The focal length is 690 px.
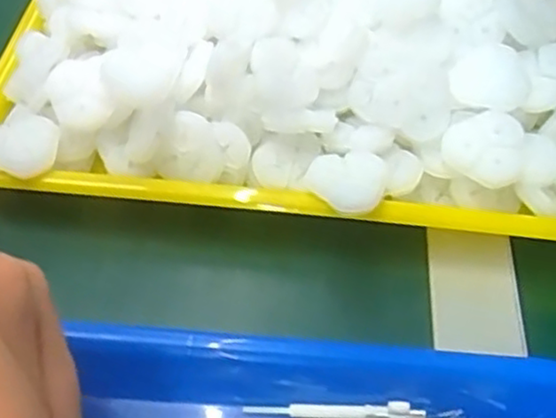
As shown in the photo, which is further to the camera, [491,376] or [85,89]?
[85,89]

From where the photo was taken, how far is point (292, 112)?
1.053 feet

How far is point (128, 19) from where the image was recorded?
356 mm

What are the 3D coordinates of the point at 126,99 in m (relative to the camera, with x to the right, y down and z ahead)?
(-0.072, -0.052, 0.326)

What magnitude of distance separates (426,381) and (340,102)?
0.138 m

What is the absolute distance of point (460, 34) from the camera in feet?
1.145

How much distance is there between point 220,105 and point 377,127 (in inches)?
3.04

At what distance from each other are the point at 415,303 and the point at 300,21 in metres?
0.146

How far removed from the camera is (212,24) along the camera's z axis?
0.340 metres

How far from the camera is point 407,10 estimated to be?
341 millimetres

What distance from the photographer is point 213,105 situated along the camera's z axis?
0.338 metres

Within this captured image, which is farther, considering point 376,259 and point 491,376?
point 376,259

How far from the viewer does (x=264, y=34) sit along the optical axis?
0.341m

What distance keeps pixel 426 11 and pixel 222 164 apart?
0.419 feet

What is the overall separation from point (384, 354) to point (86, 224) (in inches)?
6.18

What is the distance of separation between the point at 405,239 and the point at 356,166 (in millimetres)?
42

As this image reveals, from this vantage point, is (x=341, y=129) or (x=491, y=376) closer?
(x=491, y=376)

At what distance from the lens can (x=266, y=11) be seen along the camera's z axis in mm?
343

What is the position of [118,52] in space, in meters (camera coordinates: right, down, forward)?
(-0.078, -0.077, 0.335)

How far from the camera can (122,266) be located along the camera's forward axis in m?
0.336

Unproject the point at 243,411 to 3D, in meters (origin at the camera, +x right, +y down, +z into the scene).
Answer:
(-0.014, 0.080, 0.284)
